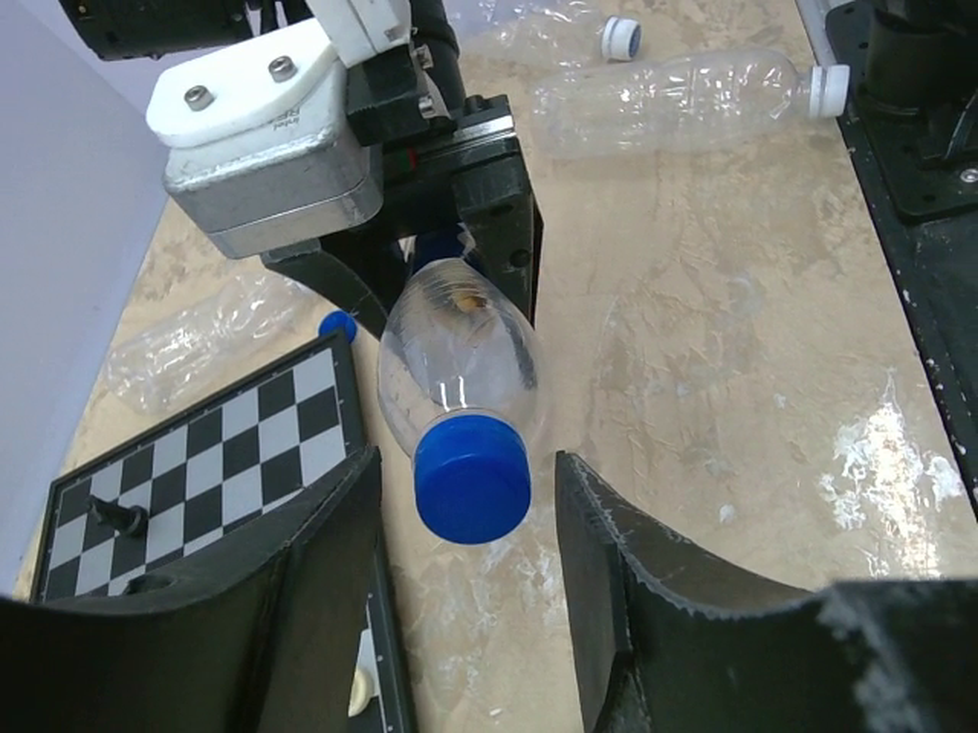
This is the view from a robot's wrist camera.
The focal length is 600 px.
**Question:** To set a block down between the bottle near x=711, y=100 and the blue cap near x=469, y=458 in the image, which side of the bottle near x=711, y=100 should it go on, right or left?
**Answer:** left

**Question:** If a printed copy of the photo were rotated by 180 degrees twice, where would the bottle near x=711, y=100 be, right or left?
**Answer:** right

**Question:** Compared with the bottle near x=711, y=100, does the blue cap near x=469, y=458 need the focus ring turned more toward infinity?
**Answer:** no

